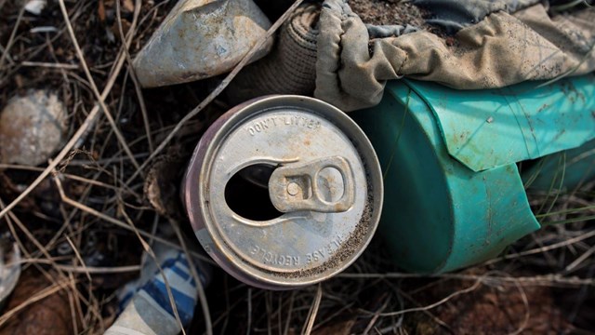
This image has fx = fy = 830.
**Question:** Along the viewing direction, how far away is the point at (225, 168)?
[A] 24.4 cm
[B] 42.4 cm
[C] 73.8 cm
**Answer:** A

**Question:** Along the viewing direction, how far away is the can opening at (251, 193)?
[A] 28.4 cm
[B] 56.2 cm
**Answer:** A

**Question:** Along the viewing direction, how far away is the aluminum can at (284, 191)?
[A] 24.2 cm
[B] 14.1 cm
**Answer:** A

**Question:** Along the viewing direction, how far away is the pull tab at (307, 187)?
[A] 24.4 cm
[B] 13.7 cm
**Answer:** A

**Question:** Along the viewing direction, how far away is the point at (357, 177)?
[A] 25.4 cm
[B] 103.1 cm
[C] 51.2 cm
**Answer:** A

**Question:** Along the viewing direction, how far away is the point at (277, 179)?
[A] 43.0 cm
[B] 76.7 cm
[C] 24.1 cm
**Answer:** C

